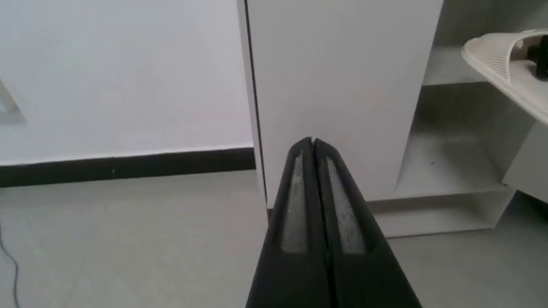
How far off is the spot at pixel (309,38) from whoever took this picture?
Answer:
18.6 inches
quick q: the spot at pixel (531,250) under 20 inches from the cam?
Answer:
no
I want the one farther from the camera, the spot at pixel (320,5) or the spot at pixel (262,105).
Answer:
the spot at pixel (262,105)
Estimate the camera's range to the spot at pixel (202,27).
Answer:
29.1 inches
